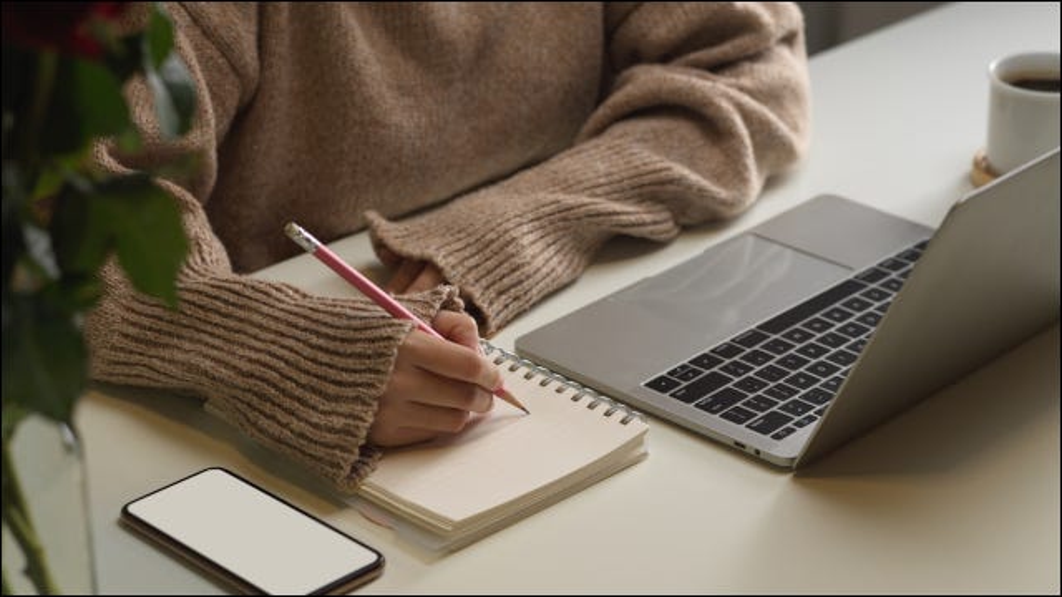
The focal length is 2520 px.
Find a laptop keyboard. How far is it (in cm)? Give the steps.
Pixel: (789, 354)
Endpoints: (702, 410), (925, 244)
Span in the image = √((925 − 702)² + (410 − 244)²) = 278 px
True span ≈ 16.1 cm
Depth = focal length × true span / span in the image = 2520 × 16.1 / 278 = 145.9 cm
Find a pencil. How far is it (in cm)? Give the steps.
Pixel: (372, 291)
Endpoints: (284, 226), (530, 412)
Span in the image = √((530 − 284)² + (412 − 226)²) = 308 px
True span ≈ 17.2 cm
Depth = focal length × true span / span in the image = 2520 × 17.2 / 308 = 140.7 cm
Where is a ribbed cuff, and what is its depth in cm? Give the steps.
Pixel: (266, 362)
Endpoints: (87, 322), (385, 385)
Span in the image = √((385 − 87)² + (385 − 322)²) = 305 px
True span ≈ 16.8 cm
Depth = focal length × true span / span in the image = 2520 × 16.8 / 305 = 138.8 cm
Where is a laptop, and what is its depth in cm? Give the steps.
Pixel: (820, 317)
Endpoints: (526, 357), (1054, 257)
Span in the image = √((1054 − 526)² + (357 − 257)²) = 537 px
True span ≈ 30.9 cm
Depth = focal length × true span / span in the image = 2520 × 30.9 / 537 = 145.0 cm
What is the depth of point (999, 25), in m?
2.09
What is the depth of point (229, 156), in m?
1.67
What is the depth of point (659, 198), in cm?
164.3
